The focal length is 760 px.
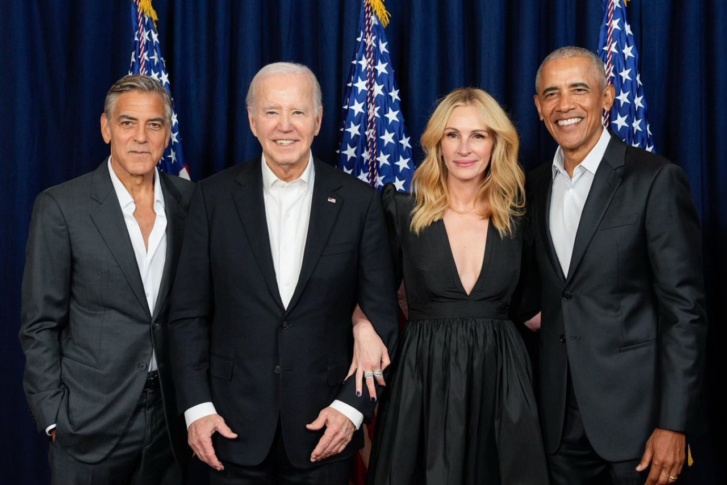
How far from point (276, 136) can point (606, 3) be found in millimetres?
1764

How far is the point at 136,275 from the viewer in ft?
8.17

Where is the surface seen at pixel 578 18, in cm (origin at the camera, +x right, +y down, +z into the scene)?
(98, -103, 348)

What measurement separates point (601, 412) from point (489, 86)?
1637 millimetres

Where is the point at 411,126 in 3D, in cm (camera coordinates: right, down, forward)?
(22, -54, 353)

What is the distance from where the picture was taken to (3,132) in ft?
11.6

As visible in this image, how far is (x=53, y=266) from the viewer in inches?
96.5

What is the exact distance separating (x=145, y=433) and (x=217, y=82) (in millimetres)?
1775

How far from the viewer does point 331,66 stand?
3.61 metres

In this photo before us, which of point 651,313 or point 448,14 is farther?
point 448,14

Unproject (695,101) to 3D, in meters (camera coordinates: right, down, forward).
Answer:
(1.42, -0.60, 3.26)

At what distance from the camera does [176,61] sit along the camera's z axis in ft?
11.9

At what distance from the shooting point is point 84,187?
101 inches

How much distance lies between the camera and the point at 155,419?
256 centimetres

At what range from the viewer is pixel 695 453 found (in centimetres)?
324

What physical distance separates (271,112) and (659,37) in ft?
6.15

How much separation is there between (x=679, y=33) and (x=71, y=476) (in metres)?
2.99

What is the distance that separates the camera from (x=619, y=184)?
7.91ft

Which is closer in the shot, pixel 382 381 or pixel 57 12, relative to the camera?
pixel 382 381

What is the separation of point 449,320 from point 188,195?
106cm

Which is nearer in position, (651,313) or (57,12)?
(651,313)
